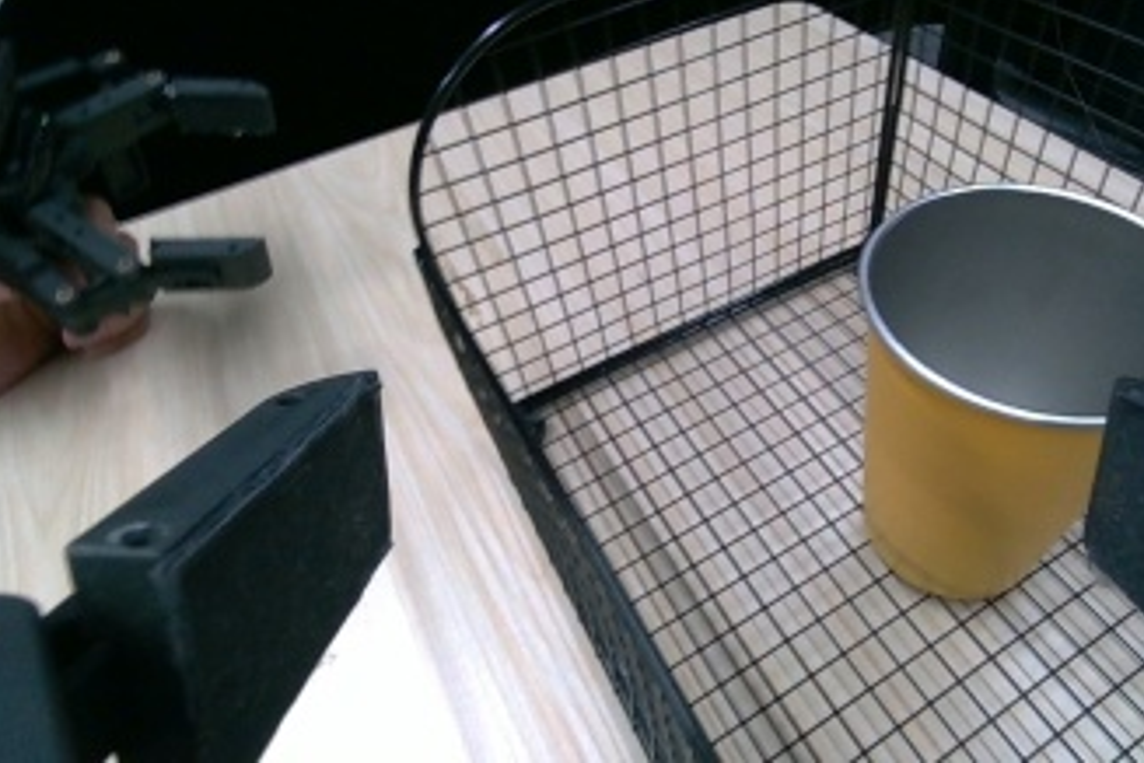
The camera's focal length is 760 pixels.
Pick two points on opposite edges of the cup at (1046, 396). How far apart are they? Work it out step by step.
True size: about 9.7 cm
Edges: (1044, 189), (1049, 542)
Size in the image = sqrt((1049 - 1044)^2 + (542 - 189)^2) = 353 px
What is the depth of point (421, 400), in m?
0.340
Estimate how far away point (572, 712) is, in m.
0.244
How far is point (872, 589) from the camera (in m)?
0.260
